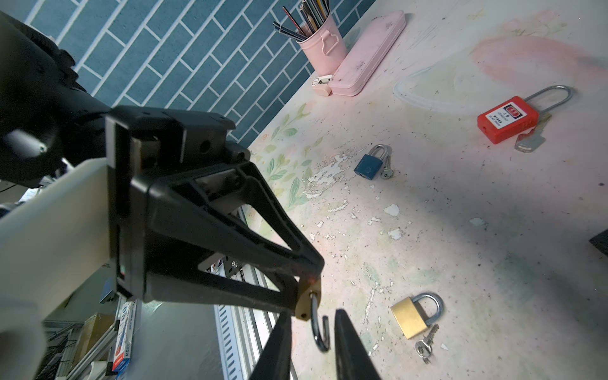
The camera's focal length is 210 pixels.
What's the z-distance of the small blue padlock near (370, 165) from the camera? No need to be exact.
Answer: roughly 363mm
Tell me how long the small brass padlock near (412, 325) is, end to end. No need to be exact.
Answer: roughly 55mm
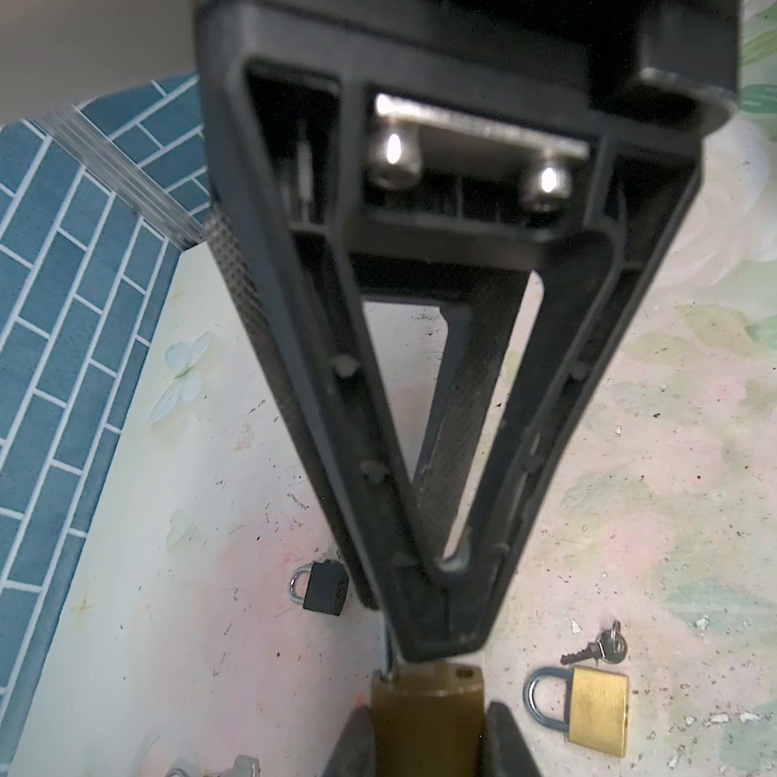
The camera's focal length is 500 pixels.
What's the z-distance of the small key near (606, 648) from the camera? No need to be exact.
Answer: roughly 269mm
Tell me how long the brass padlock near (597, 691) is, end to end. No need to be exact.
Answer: roughly 55mm
